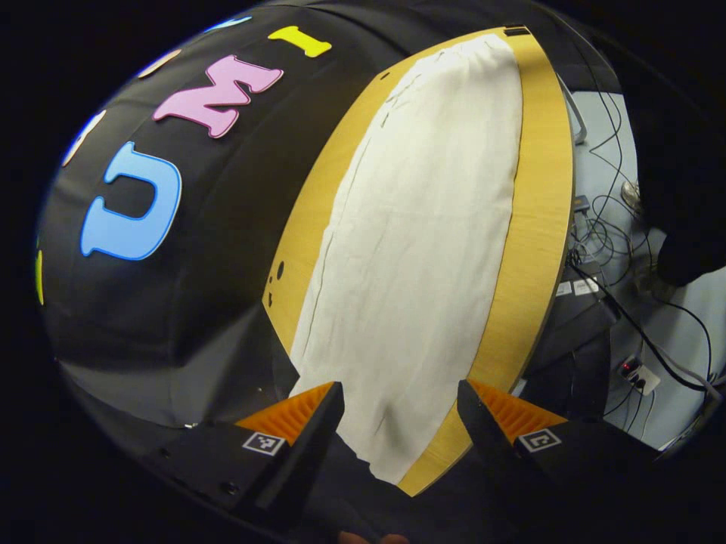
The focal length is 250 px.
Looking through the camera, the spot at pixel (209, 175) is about 54.9 centimetres away.
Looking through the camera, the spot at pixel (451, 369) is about 17.8 centimetres away.
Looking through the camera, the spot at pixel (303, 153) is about 69.1 centimetres away.
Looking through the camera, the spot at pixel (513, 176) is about 17.0 centimetres away.
